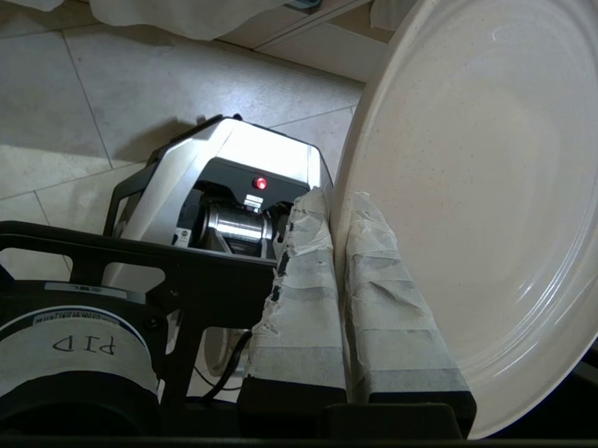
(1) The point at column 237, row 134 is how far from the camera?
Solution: Close to 0.875 m.
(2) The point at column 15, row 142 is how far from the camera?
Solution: Close to 0.920 m.
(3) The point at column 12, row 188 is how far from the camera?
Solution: Close to 0.937 m.
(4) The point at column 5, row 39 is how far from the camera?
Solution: Close to 0.871 m.
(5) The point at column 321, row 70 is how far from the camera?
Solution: Close to 1.103 m.
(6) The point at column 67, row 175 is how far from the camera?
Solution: Close to 0.976 m.
